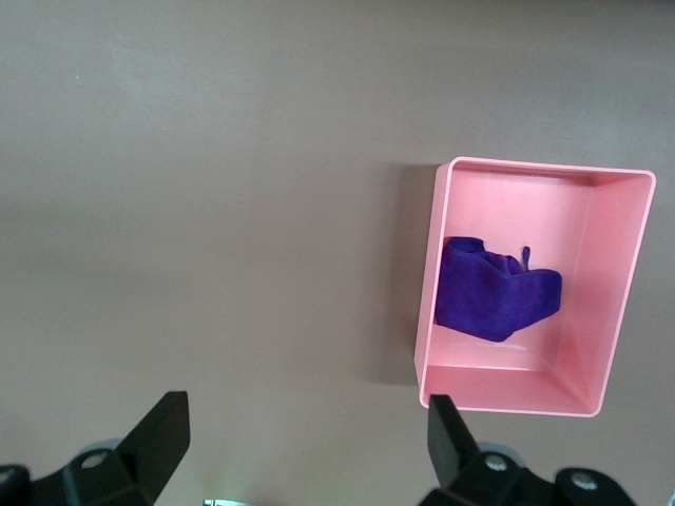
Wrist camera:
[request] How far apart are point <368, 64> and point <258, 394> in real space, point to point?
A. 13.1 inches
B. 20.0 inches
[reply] B.
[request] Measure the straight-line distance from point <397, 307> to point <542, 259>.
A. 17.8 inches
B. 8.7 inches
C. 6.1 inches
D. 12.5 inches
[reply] B.
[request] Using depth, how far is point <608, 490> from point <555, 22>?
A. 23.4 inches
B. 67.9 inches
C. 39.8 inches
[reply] A.
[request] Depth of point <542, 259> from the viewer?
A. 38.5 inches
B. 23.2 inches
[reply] B.
